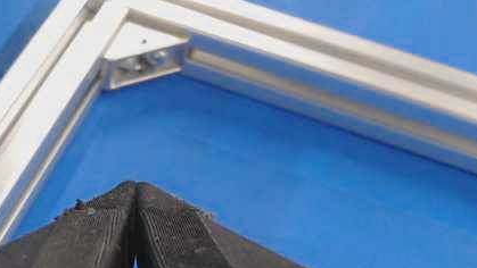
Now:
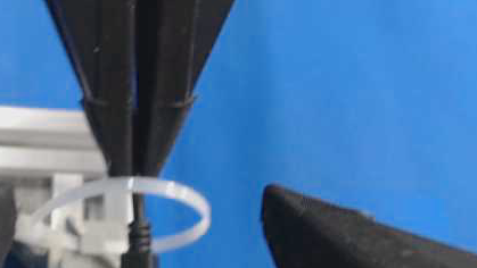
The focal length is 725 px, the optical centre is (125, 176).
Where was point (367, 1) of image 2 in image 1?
out of view
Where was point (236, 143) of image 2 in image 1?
out of view
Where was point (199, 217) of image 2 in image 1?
out of view
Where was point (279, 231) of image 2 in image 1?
on the gripper
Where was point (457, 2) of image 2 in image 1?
out of view
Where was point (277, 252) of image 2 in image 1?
on the gripper
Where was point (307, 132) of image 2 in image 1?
out of view
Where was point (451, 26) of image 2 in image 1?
out of view
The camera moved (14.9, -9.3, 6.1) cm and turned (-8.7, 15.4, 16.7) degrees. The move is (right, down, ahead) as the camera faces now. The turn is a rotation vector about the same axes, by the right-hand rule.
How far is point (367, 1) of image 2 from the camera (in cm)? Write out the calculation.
In image 1: out of view, so can't triangulate
Depth ≈ 37.8 cm
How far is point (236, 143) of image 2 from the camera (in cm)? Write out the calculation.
In image 1: out of view, so can't triangulate
Depth ≈ 31.6 cm
